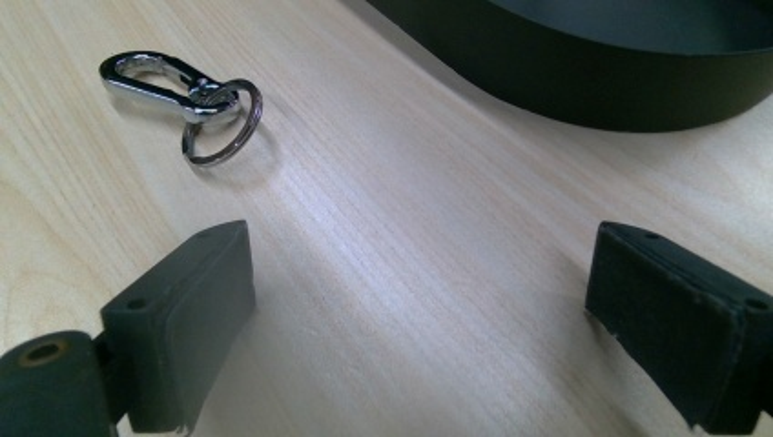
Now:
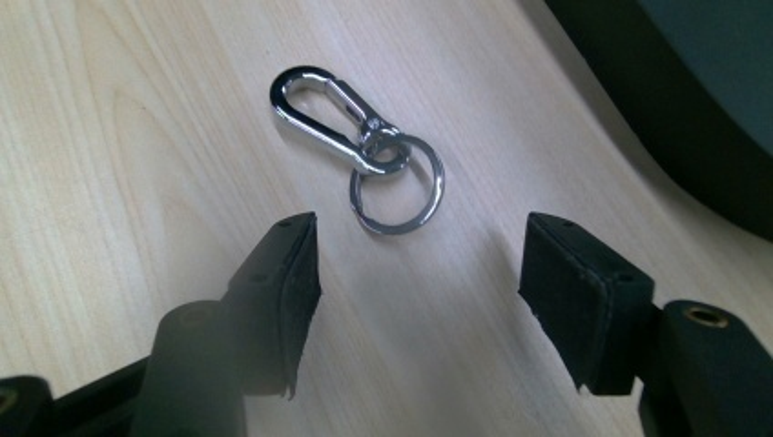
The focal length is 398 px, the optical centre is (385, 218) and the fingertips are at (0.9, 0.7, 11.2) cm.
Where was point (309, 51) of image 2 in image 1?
[148, 46]
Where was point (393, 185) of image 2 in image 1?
[226, 130]
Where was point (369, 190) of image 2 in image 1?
[203, 141]
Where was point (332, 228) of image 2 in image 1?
[164, 179]
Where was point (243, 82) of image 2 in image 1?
[85, 77]
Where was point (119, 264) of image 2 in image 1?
out of view
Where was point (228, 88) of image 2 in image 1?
[69, 83]
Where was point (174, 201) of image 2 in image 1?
out of view
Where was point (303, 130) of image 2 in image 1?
[129, 90]
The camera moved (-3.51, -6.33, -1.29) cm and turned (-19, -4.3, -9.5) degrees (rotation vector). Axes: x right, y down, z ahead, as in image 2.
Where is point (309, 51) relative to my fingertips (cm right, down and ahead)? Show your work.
Match in image 1: (148, 46)
Lens distortion: small
Without the rotation = (148, 46) rotated by (19, 4.3, 9.5) degrees = (183, -178)
Disparity in y = -178 - 51 = -229 px
Pixels from centre = -178 - 218 = -396 px
Depth = (focal length · move down - pixels from centre · move ahead) / disparity = (398 · (-6.33) - (-396) · (-1.29)) / (-229) = (-2519.34 - 510.84) / (-229) = -3030.18 / (-229) = 13.2 cm
Right of the camera = (x - centre x) · depth / focal length = (309 - 385) · 13.2 / 398 = -2.5 cm
Down from the camera = (y - centre y) · depth / focal length = (51 - 218) · 13.2 / 398 = -5.5 cm
From the fingertips = (right, down, depth) - fingertips = (-2.5, -5.5, 13.2) - (0.9, 0.7, 11.2) = (-3.4, -6.2, 2.0) cm
Would closing now pinch that exact spot? no
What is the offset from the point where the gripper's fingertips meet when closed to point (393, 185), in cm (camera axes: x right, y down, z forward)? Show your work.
Match in image 1: (226, 130)
Lens distortion: small
Without the rotation = (226, 130) rotated by (19, 4.3, 9.5) degrees = (269, -48)
Disparity in y = -48 - 185 = -233 px
Pixels from centre = -48 - 218 = -266 px
Depth = (focal length · move down - pixels from centre · move ahead) / disparity = (398 · (-6.33) - (-266) · (-1.29)) / (-233) = (-2519.34 - 343.14) / (-233) = -2862.48 / (-233) = 12.3 cm
Right of the camera = (x - centre x) · depth / focal length = (393 - 385) · 12.3 / 398 = 0.2 cm
Down from the camera = (y - centre y) · depth / focal length = (185 - 218) · 12.3 / 398 = -1.0 cm
From the fingertips = (right, down, depth) - fingertips = (0.2, -1.0, 12.3) - (0.9, 0.7, 11.2) = (-0.7, -1.7, 1.1) cm
Would closing now pinch that exact spot? no
